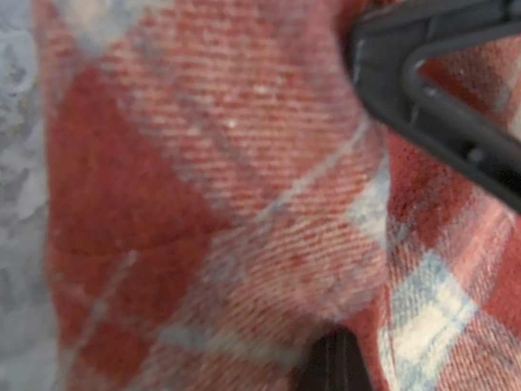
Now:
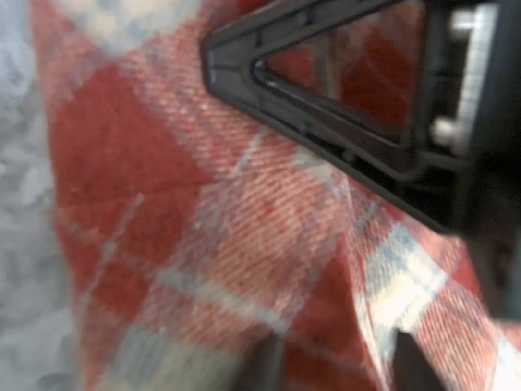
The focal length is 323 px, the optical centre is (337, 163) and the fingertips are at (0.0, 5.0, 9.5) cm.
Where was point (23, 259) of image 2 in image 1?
[17, 279]
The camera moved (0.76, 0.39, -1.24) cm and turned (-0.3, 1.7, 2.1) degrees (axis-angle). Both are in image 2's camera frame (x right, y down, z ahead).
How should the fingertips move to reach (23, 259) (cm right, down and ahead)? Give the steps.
In image 1: (17, 279)
Lens distortion: small
Corrected for the turn = (17, 279) rotated by (0.3, -1.7, -2.1) degrees = (3, 293)
Parallax in y = 293 - 259 = 34 px
Pixels from centre = 293 - 163 = 130 px
Depth = (focal length * move down - pixels from centre * move ahead) / parallax = (323 * 0.39 - 130 * (-1.24)) / 34 = (125.97 - (-161.2)) / 34 = 287.17 / 34 = 8.4 cm
Right of the camera = (x - centre x) * depth / focal length = (23 - 337) * 8.4 / 323 = -8.2 cm
Down from the camera = (y - centre y) * depth / focal length = (259 - 163) * 8.4 / 323 = 2.5 cm
From the fingertips = (right, down, depth) - fingertips = (-8.2, 2.5, 8.4) - (0.0, 5.0, 9.5) = (-8.2, -2.5, -1.1) cm
Between the fingers? no
